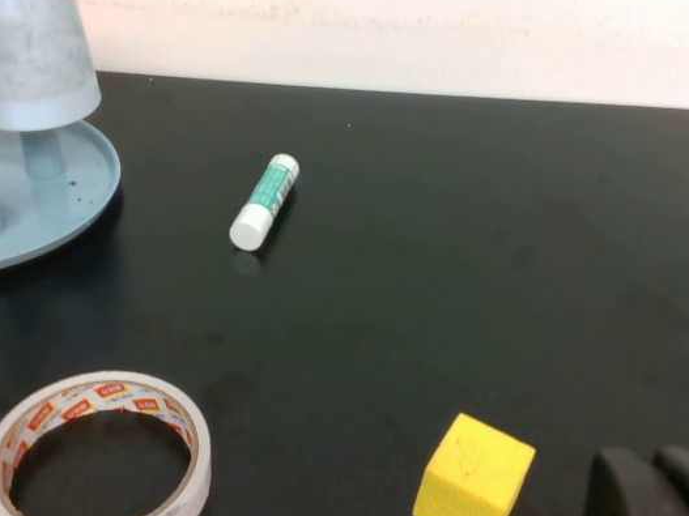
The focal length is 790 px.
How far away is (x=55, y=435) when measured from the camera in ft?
1.214

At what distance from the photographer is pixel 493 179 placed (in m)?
0.588

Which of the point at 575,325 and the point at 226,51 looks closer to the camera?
the point at 575,325

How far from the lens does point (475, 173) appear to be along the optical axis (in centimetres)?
59.3

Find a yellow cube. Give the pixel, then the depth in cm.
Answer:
(473, 485), 33.2 cm

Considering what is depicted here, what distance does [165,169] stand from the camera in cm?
55.5

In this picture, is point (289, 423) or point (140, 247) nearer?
point (289, 423)

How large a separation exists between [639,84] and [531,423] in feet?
1.296

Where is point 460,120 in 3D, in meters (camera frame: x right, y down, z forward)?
(0.094, -0.112, 0.651)

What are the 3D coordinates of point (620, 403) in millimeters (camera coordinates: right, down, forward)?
(148, 78, 428)

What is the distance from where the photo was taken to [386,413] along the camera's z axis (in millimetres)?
404

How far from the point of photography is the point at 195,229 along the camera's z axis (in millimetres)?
506

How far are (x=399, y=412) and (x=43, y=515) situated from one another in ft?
0.575

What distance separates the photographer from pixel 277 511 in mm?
353

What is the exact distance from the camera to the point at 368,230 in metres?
0.524

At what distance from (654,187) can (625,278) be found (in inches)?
4.79

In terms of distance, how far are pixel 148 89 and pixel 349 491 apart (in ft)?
1.311

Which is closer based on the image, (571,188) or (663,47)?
(571,188)
